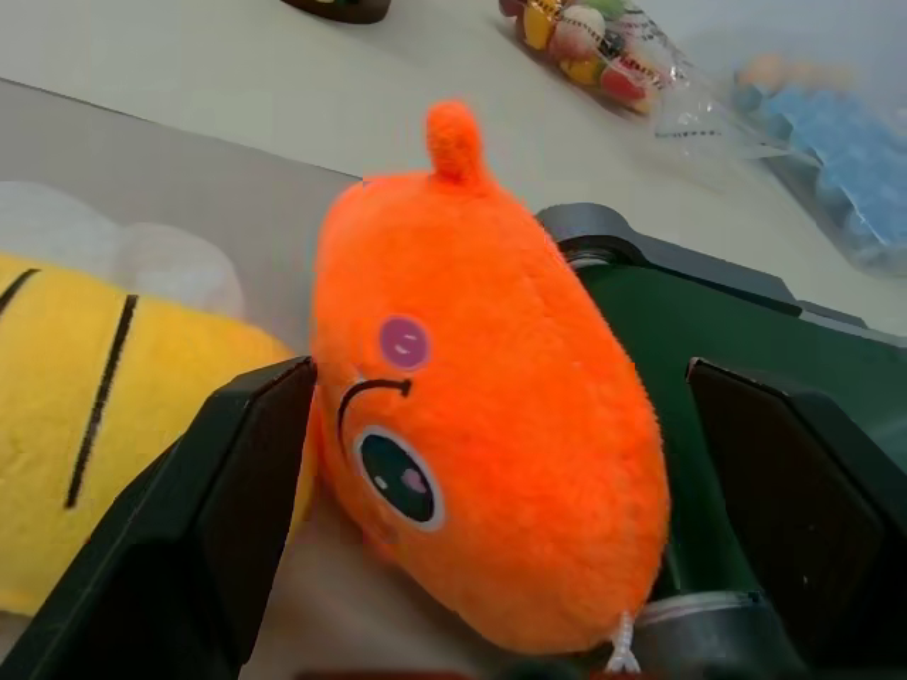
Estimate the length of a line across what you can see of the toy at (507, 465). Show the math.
True span ≈ 9.4 cm
Edge pixels: (336, 200), (616, 633)
Apparent span = √((616 - 336)² + (633 - 200)²) = 516 px
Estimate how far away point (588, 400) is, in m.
0.087
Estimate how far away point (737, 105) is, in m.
0.538
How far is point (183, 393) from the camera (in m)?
0.102
